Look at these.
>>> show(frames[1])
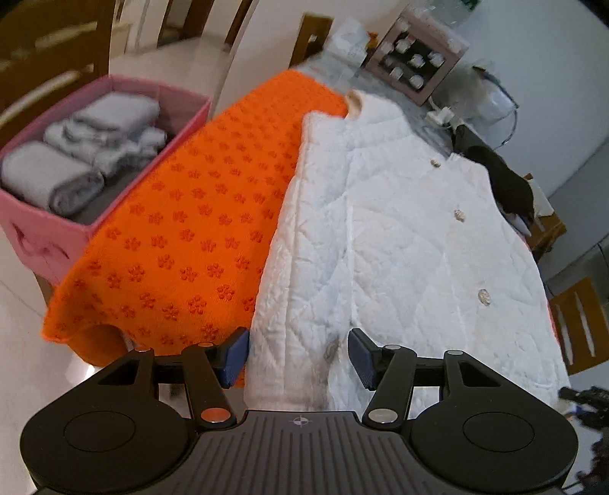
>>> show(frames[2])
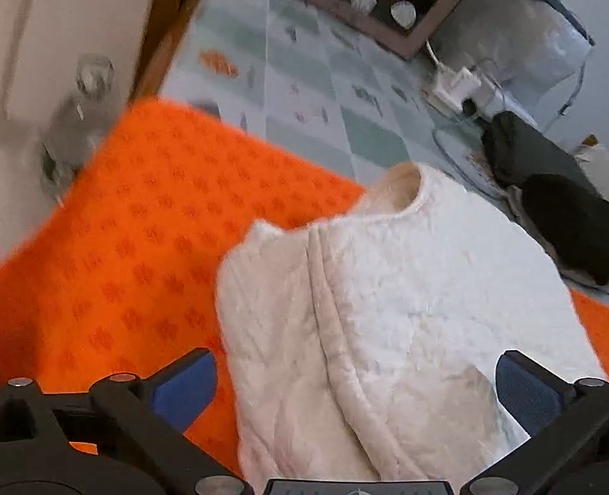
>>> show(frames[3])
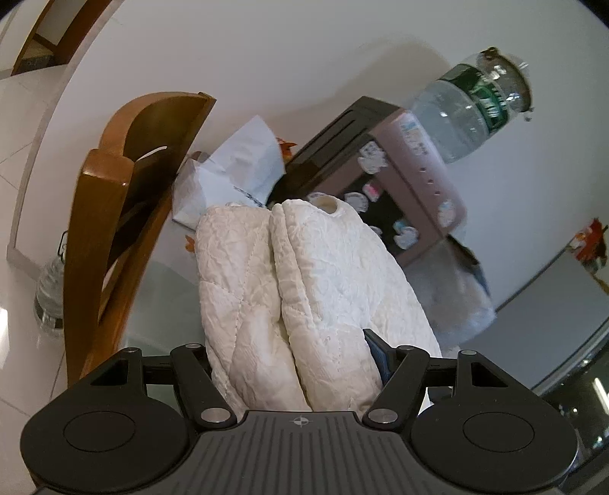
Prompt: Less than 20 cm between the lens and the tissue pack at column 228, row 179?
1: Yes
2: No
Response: 2: No

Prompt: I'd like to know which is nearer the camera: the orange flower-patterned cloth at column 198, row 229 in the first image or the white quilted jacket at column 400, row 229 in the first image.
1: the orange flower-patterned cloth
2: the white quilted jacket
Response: 1: the orange flower-patterned cloth

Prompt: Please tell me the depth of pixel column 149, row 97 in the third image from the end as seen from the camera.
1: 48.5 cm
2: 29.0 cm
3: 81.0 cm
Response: 1: 48.5 cm

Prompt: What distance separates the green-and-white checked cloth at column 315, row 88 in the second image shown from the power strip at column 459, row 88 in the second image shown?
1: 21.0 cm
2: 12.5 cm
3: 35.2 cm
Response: 3: 35.2 cm

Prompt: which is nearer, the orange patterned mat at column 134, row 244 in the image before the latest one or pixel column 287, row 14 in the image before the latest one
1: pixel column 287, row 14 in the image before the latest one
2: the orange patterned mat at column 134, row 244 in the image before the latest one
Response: 2: the orange patterned mat at column 134, row 244 in the image before the latest one

